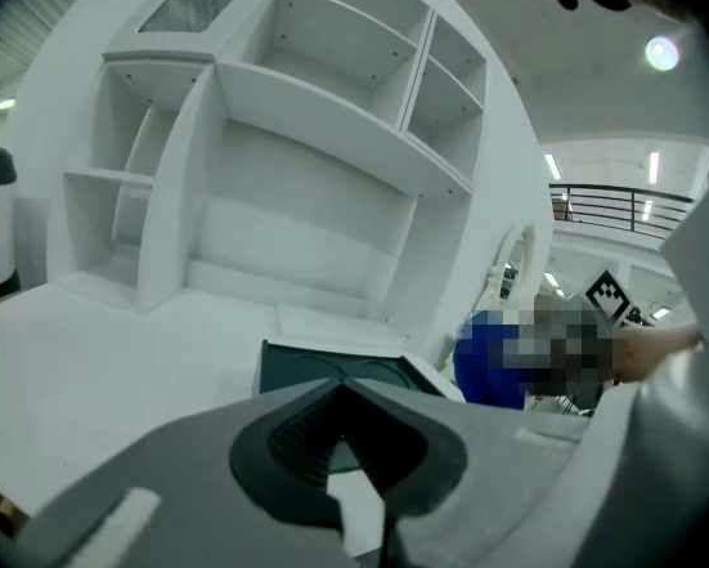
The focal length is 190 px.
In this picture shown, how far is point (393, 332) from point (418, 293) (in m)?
0.17

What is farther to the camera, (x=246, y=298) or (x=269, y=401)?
(x=246, y=298)

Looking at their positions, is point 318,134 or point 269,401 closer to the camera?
point 269,401

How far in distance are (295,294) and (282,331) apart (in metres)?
0.19

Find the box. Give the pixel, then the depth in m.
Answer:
(310, 366), 0.241 m

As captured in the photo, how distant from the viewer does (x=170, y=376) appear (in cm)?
18.2

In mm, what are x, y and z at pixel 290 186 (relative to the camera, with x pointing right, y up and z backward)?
(-191, 297, -528)

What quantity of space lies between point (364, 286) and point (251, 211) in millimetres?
465

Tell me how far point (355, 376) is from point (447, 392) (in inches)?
11.65

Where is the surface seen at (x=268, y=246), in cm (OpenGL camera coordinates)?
(-26.3, 11.5, -55.3)

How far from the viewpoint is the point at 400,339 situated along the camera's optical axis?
0.64 m

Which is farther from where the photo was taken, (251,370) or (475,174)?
(475,174)

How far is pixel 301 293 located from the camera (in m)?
0.60

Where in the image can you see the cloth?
(481, 356)

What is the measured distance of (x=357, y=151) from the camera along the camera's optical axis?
1.568ft

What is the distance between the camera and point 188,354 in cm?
23.5

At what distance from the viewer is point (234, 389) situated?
0.22 meters

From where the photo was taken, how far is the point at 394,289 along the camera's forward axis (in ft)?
2.41

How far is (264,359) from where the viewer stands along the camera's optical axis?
0.20 metres
